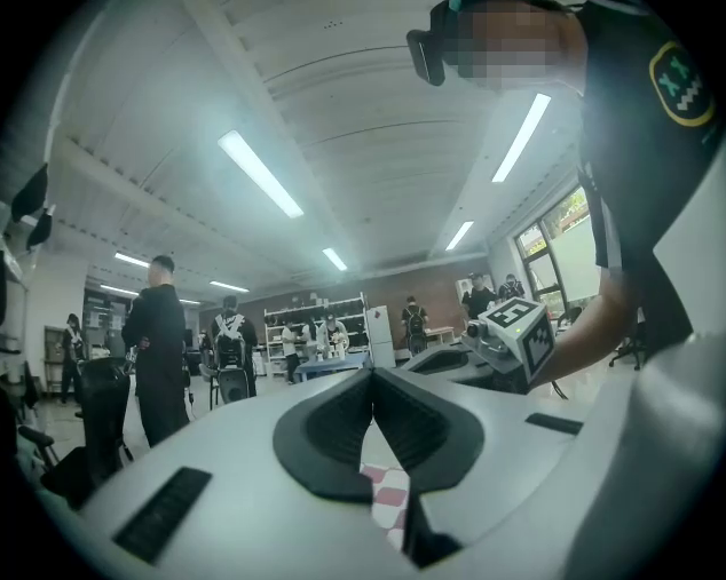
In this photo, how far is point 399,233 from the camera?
11.573ft

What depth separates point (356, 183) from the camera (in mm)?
2058

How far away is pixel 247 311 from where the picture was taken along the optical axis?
4818mm

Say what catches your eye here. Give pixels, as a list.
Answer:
- checked cloth (386, 494)

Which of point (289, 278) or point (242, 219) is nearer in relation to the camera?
point (242, 219)

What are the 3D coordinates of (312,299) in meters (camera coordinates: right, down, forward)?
(-1.418, 0.257, 4.701)

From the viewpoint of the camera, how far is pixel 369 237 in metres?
3.505

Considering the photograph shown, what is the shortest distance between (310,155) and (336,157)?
0.279 metres

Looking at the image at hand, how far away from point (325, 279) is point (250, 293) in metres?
2.513

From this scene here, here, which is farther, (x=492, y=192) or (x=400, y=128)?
(x=492, y=192)

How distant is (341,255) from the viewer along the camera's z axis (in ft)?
13.120

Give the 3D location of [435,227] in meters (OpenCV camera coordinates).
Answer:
(1.552, -1.346, 3.394)

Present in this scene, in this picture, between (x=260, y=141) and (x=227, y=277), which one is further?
(x=227, y=277)

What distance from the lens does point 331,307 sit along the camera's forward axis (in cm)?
456.6

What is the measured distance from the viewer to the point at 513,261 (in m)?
3.587

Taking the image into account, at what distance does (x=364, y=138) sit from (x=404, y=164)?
0.628 metres

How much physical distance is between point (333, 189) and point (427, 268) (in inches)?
136.06

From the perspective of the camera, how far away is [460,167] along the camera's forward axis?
185.6 cm
